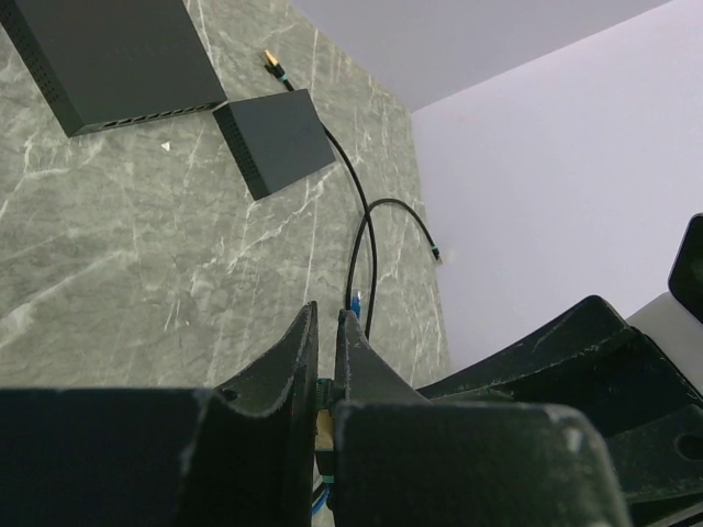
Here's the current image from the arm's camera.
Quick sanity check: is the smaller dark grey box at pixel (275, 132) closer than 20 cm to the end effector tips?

No.

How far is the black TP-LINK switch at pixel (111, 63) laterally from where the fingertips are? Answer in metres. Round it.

Left by 0.18 m.

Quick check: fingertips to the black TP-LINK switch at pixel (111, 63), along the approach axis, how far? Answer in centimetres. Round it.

24 cm.

